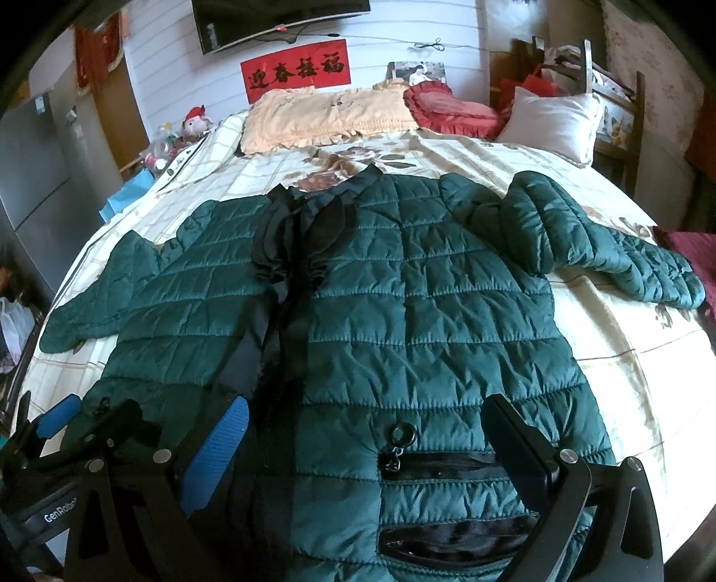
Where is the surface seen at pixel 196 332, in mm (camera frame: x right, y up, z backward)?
(-140, -13, -206)

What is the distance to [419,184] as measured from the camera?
31.7cm

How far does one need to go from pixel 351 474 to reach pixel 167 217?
0.650 m

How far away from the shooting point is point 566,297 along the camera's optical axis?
0.221 metres

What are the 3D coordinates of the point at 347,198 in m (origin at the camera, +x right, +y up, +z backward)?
(-0.017, 0.147, -0.320)

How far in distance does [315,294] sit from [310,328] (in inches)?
1.34

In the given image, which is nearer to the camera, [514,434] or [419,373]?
[514,434]

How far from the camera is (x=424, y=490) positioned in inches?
4.69

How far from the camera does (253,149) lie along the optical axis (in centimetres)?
82.2

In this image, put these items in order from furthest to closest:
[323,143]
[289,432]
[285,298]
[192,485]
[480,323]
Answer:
[323,143]
[285,298]
[480,323]
[289,432]
[192,485]

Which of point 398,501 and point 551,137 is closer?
point 398,501

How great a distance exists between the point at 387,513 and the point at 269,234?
289mm

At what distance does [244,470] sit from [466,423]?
12.9cm

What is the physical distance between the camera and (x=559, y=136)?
1.678ft

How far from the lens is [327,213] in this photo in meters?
0.299

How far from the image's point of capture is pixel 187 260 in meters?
0.284

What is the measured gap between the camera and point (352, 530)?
108 millimetres
